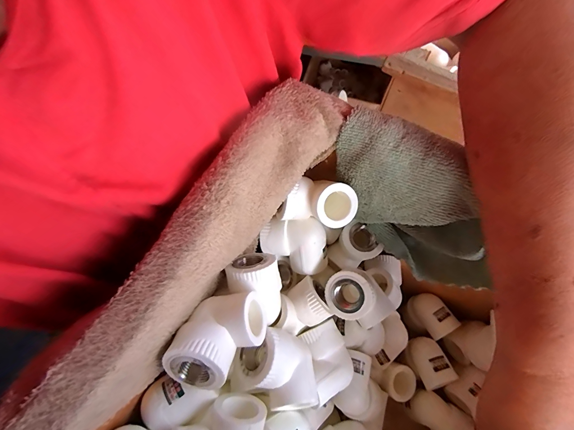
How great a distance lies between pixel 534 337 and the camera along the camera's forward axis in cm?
16.4

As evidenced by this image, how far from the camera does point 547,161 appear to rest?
6.13 inches

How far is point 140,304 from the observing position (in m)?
0.16

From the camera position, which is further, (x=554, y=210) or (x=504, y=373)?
(x=504, y=373)

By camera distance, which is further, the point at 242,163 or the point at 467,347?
the point at 467,347

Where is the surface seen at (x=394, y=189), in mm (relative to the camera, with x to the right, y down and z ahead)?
(78, -19, 223)

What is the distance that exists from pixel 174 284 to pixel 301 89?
0.16m

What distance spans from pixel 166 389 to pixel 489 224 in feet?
0.75

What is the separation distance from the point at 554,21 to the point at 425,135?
0.08 metres

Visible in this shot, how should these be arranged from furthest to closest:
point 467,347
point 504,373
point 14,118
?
point 467,347 > point 504,373 > point 14,118

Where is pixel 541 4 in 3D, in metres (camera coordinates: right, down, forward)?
(0.123, -0.101, 0.149)

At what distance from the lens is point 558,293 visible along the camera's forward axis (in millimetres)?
156

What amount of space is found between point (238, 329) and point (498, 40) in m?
0.22

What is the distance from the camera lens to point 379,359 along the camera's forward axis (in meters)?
0.33

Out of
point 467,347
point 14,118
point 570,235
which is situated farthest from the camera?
point 467,347

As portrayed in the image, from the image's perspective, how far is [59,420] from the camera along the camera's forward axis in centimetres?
13.7

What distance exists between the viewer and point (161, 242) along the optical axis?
17.6 centimetres

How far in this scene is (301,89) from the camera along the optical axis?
22.9cm

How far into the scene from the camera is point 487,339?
0.32 meters

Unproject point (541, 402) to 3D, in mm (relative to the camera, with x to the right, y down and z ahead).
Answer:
(137, 101, 165)

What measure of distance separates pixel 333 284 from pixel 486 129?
15.8 centimetres

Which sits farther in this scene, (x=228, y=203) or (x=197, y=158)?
(x=197, y=158)
